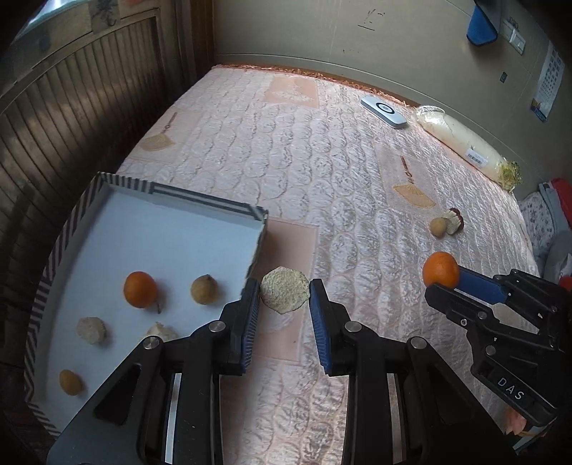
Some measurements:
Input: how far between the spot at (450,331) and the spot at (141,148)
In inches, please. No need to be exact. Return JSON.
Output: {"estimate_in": 19}
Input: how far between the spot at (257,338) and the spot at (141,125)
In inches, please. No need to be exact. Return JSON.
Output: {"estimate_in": 21}
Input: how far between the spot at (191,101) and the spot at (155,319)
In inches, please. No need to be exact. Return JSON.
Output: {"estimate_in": 15}
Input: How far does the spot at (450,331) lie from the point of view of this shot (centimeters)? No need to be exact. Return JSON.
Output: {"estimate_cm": 18}
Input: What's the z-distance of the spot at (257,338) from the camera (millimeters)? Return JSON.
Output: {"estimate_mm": 171}
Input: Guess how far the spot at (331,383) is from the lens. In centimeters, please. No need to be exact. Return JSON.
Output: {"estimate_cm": 16}
